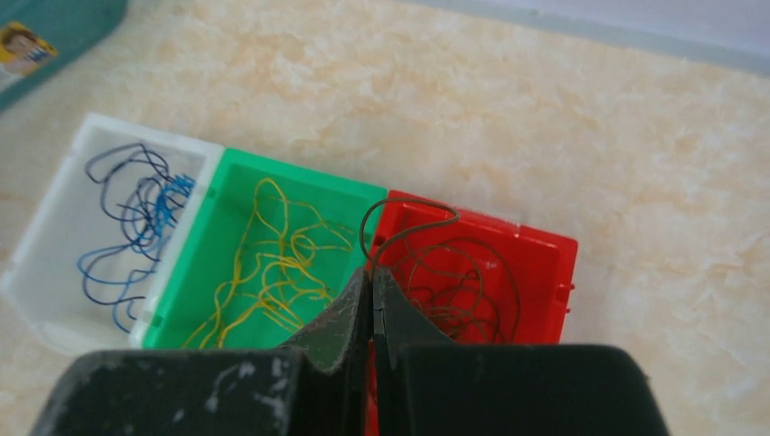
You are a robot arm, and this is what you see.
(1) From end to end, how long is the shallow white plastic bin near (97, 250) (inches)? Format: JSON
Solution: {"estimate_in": 7.2}
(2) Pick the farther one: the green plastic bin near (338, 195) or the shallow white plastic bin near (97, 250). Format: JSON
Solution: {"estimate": "shallow white plastic bin"}
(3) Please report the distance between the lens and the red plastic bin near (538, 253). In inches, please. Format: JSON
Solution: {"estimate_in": 9.6}
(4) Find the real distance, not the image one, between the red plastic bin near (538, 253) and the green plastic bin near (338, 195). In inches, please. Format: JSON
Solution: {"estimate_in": 5.3}
